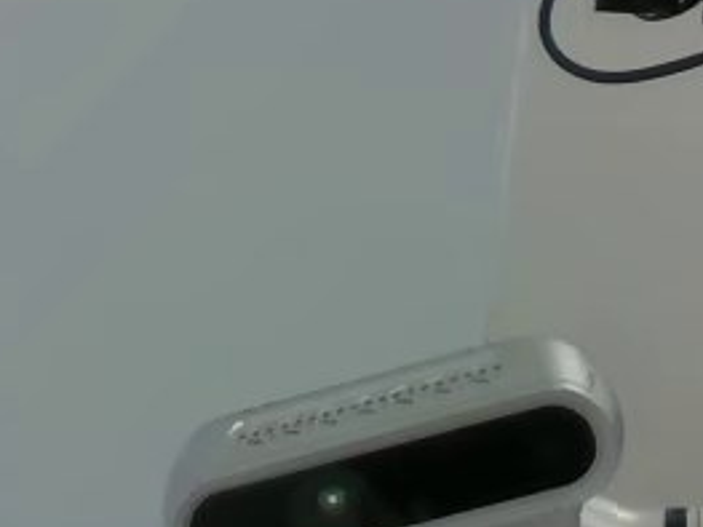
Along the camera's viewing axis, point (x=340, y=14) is 77.7 cm out.
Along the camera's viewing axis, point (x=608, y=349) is 192.6 cm out.
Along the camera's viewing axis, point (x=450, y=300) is 75.1 cm out.
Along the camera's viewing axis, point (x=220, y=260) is 74.2 cm out.
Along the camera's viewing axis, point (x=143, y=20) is 76.5 cm out.
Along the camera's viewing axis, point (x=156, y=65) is 76.0 cm out.
